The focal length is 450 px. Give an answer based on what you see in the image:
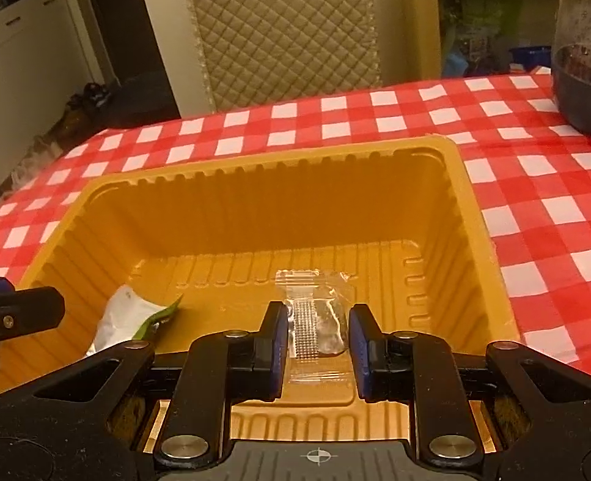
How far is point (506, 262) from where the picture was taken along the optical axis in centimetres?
27.5

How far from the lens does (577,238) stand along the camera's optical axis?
0.898 feet

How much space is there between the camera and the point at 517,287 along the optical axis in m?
0.259

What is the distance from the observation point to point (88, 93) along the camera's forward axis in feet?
8.792

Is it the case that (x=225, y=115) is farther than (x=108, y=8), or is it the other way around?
(x=108, y=8)

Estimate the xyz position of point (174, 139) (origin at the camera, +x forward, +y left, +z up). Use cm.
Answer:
(49.1, 13.6, 11.1)

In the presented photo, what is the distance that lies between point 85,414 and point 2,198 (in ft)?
7.798

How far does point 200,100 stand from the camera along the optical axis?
4.477 feet

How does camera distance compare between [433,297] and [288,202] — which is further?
[288,202]

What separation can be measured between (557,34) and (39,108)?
8.810 feet

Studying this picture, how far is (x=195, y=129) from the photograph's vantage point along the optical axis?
49.8cm

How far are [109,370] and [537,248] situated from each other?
277 mm

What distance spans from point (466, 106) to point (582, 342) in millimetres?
289

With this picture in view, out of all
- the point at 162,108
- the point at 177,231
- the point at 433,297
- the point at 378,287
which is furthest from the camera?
the point at 162,108

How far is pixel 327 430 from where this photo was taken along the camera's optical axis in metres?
0.217

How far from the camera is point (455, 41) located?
104.7cm

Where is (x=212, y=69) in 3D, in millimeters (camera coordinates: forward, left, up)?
(1033, 202, 407)
